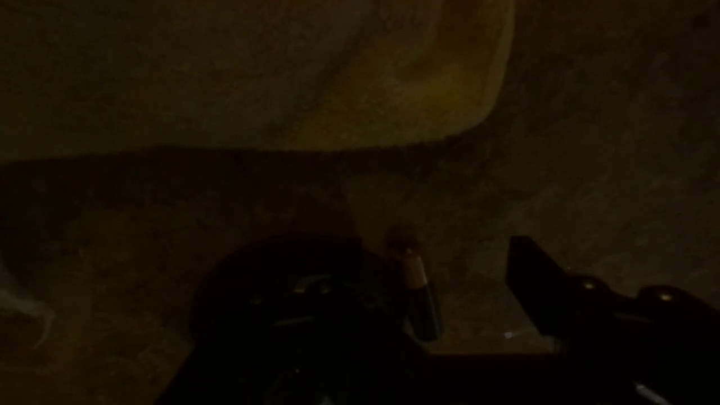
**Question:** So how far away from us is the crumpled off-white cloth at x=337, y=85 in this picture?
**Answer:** Close to 13cm.

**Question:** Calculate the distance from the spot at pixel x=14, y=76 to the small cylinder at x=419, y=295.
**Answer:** That's roughly 15cm.

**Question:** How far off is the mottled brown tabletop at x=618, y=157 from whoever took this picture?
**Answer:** 17cm, roughly.

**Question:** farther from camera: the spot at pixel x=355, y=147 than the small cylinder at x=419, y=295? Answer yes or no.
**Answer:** no

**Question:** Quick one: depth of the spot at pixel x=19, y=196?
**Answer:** Somewhere near 14cm.

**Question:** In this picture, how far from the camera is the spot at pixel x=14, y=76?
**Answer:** 9cm or so.

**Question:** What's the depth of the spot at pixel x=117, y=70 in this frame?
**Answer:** Roughly 10cm.

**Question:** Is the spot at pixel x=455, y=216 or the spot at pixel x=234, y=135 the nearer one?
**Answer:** The nearer one is the spot at pixel x=234, y=135.

